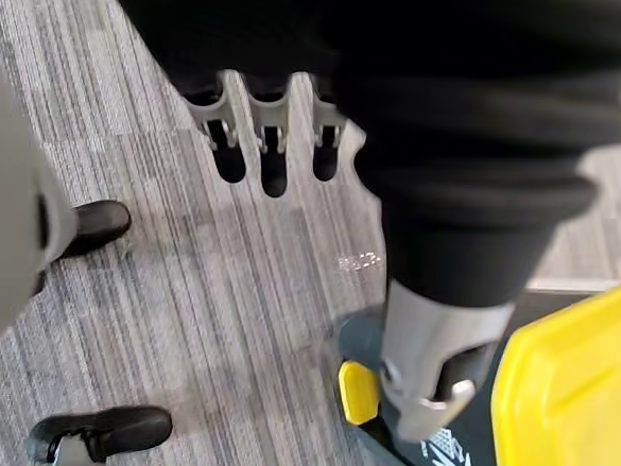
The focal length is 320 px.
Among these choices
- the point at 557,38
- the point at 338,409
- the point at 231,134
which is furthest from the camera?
the point at 338,409

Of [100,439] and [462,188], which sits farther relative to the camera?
[100,439]

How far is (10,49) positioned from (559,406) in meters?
0.855

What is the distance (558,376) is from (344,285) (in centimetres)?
43.1

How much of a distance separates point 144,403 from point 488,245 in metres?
0.623

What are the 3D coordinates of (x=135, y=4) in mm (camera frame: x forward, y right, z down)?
(62, -33, -43)

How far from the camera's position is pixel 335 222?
27.33 inches

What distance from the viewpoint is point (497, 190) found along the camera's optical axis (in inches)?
2.52

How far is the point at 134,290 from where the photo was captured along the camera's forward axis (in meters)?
0.539

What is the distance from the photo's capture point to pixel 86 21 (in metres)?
0.558

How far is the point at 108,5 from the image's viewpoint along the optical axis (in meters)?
0.576

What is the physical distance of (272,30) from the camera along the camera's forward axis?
0.062 m

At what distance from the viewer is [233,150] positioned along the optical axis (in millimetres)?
161

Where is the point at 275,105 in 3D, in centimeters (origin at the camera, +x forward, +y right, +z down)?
(14.6, -1.5, -5.7)

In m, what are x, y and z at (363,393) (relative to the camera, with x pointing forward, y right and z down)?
(0.621, 0.105, 0.316)

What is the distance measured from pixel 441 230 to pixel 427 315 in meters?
0.028

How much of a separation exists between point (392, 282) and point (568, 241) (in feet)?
4.316

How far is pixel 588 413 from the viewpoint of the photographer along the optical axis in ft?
0.939

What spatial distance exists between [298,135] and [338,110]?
639 millimetres

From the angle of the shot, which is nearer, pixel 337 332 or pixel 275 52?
pixel 275 52

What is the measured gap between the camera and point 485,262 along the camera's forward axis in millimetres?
74

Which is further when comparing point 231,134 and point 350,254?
point 350,254

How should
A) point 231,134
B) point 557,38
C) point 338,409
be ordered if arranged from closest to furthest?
point 557,38 < point 231,134 < point 338,409
